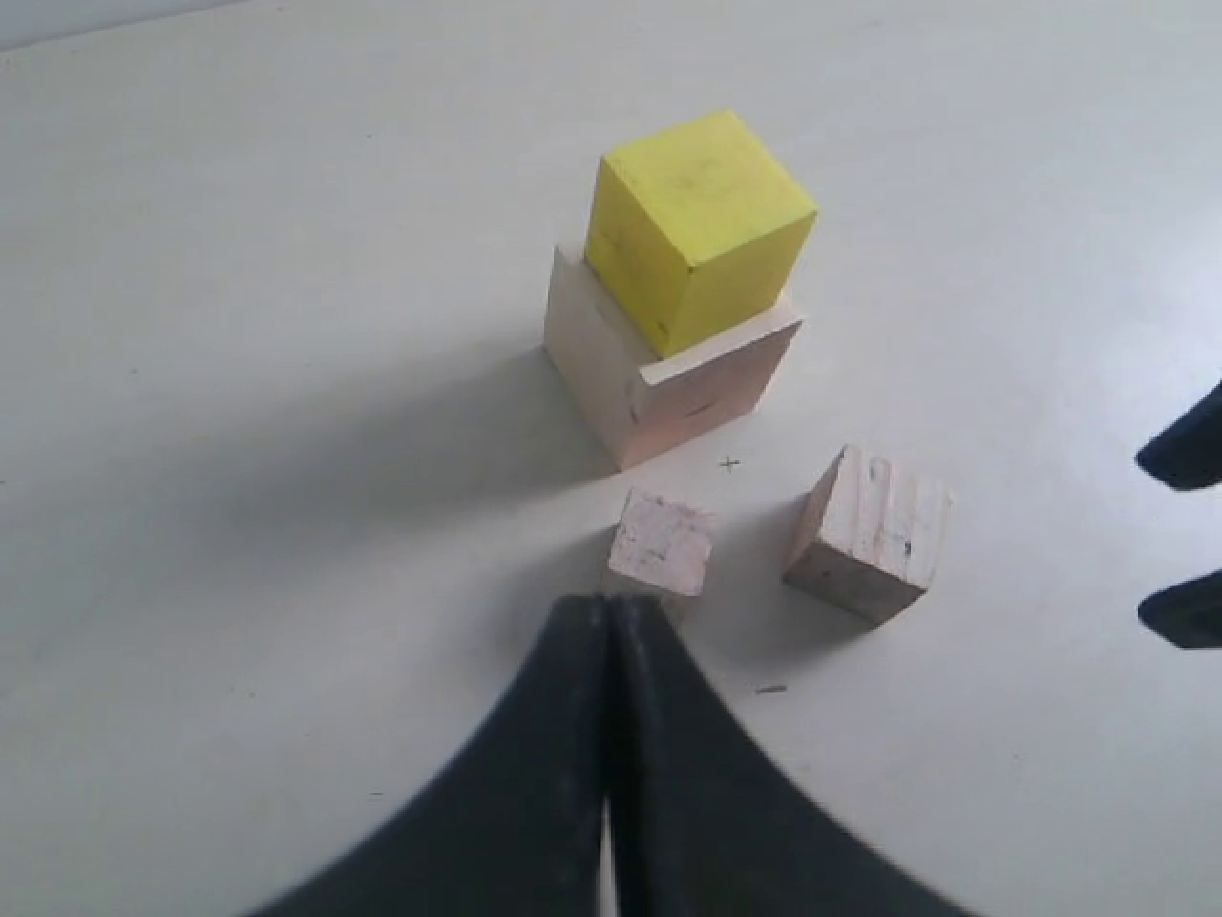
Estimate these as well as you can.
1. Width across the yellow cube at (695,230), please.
approx. 8.1 centimeters
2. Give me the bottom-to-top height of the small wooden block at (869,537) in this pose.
approx. 5.0 centimeters
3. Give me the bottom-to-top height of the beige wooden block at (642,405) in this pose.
approx. 8.0 centimeters
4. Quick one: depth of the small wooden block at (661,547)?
approx. 38.2 centimeters
